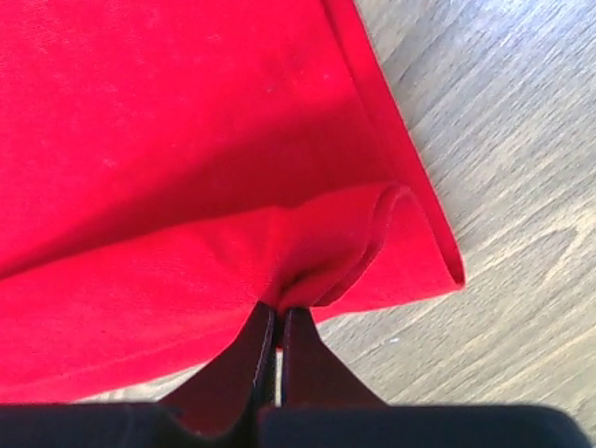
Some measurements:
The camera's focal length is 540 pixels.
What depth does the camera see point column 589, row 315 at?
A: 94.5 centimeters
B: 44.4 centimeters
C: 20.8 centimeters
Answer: C
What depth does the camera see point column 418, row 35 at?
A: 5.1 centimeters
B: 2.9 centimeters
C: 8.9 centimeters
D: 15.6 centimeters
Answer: D
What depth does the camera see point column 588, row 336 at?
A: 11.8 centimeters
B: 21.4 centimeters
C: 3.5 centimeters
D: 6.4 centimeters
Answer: B
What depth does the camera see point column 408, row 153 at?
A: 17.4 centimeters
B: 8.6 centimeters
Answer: A
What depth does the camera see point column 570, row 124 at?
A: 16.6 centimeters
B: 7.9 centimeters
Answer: A
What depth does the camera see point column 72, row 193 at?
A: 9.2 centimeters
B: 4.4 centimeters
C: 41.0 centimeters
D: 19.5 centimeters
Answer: D
